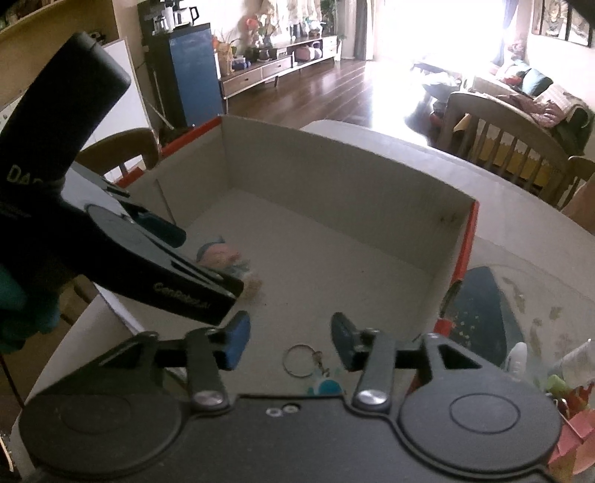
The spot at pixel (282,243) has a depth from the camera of 30.0 cm.
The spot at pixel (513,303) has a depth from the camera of 23.6 cm.
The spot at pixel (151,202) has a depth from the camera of 25.1 cm.
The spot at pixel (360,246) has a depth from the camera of 29.3 cm.
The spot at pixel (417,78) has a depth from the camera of 239.4 cm.
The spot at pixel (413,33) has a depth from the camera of 292.2 cm.
